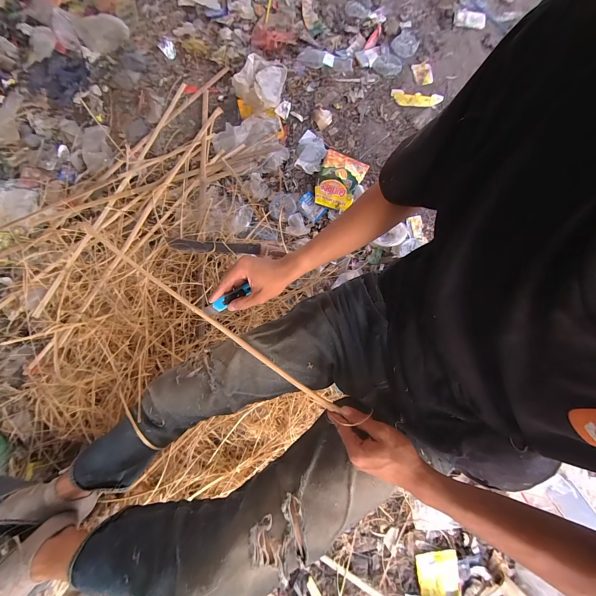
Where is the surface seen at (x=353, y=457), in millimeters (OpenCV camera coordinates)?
(77, 221, 358)

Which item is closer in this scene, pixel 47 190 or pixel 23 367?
pixel 23 367

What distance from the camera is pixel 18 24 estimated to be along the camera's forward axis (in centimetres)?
100.2

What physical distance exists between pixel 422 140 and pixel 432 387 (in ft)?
1.111

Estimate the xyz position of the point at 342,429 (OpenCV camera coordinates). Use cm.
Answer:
(6.7, 19.6, 38.5)

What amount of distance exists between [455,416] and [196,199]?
923 mm

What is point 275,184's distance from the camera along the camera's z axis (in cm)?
86.1

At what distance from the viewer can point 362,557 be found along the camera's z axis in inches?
26.13

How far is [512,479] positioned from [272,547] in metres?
0.369

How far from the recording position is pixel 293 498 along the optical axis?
1.253ft

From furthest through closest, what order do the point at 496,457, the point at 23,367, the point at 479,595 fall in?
1. the point at 23,367
2. the point at 479,595
3. the point at 496,457

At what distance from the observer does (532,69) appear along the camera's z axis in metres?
0.190

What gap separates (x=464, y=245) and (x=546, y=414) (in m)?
0.191

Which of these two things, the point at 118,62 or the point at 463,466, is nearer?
the point at 463,466

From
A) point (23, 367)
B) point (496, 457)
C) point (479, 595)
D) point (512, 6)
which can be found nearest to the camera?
point (496, 457)

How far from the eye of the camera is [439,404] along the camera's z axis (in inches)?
15.10

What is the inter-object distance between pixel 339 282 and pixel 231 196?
1.538 feet

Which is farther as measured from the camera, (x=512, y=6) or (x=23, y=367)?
(x=512, y=6)

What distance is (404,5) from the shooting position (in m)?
0.944

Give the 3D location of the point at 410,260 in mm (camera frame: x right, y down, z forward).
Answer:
(207, -69, 475)

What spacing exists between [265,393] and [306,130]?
2.788 ft

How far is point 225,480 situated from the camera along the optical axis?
2.234ft

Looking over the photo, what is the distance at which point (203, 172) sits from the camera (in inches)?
33.99
